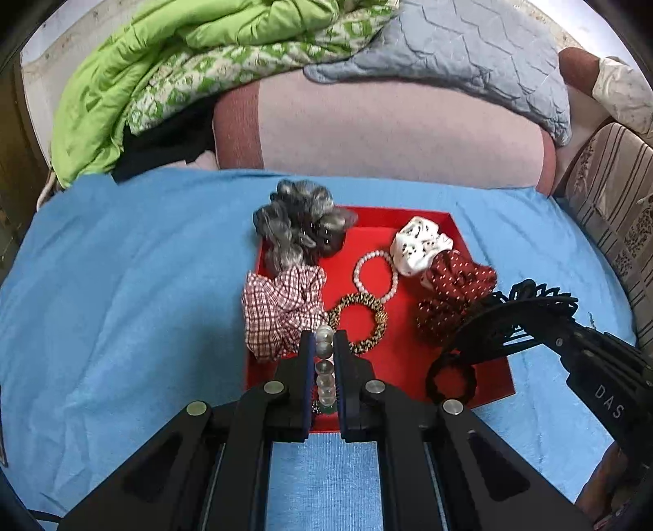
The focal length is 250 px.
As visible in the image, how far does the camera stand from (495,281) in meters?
0.213

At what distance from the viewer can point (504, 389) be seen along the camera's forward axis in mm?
174

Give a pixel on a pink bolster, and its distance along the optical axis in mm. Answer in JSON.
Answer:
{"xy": [388, 131], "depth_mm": 369}

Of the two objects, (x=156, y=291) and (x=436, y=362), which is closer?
(x=436, y=362)

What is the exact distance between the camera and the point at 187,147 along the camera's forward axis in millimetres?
408

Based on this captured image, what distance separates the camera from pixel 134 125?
32.6 cm

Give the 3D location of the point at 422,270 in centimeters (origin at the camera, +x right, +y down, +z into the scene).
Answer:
(10.1, -0.3, 24.7)

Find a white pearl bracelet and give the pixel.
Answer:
(325,368)

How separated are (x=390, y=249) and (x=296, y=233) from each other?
4.38 inches

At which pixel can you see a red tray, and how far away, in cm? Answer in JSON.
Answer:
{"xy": [408, 360], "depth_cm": 21.8}

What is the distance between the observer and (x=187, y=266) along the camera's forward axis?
26.9 cm

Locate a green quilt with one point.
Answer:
(163,61)

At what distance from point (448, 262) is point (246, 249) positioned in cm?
22.5

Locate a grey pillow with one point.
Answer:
(449, 45)

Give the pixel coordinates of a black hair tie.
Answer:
(451, 378)

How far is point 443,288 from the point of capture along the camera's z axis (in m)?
0.212

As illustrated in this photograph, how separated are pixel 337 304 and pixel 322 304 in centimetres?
1.7

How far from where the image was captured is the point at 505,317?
135 millimetres

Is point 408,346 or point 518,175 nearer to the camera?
point 408,346

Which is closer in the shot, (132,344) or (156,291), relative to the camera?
(132,344)

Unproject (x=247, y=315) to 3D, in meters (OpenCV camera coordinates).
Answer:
(-0.059, 0.032, 0.184)

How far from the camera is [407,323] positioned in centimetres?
24.1

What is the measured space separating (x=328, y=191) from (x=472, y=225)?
24.4 centimetres
